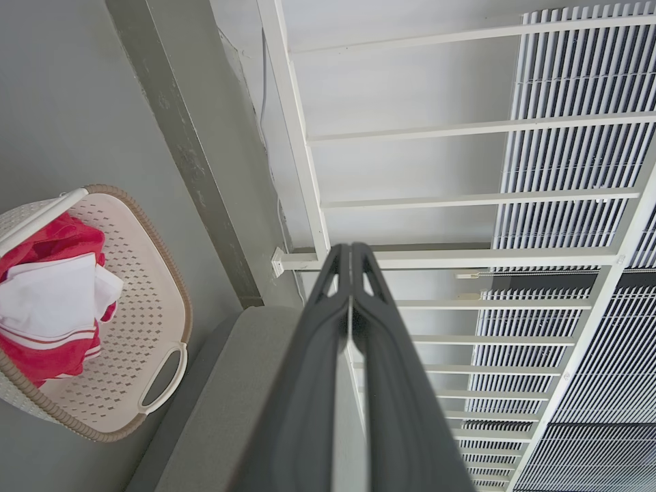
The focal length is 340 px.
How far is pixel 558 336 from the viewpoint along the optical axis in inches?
44.77

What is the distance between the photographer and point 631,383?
1216mm

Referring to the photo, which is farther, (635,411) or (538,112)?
(635,411)

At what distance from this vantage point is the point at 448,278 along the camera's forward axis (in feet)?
3.871

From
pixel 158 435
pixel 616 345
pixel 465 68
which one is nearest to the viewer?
pixel 158 435

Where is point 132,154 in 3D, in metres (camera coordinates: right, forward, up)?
(-0.355, 0.607, 0.166)

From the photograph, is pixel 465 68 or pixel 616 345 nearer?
pixel 465 68

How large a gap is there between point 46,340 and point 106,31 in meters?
0.502

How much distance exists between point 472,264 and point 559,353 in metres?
0.603

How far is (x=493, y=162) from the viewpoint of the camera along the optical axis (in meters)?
0.899

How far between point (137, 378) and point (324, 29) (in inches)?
32.38

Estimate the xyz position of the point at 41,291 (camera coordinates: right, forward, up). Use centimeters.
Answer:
(-32.9, 38.3, -5.2)

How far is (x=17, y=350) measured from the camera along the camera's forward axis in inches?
14.62

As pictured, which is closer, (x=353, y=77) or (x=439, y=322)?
(x=353, y=77)

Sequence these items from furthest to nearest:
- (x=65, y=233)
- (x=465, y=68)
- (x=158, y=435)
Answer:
(x=465, y=68) > (x=158, y=435) > (x=65, y=233)

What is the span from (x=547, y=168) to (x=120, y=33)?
0.956 metres

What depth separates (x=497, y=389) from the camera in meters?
1.372

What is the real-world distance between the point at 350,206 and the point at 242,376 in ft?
1.618

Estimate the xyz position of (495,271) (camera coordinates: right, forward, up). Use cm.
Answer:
(52.5, 103.1, -8.0)

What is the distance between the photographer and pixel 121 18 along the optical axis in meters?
0.557

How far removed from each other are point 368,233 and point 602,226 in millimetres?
656

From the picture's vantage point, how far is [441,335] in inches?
47.59

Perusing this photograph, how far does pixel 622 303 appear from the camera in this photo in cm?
101.7
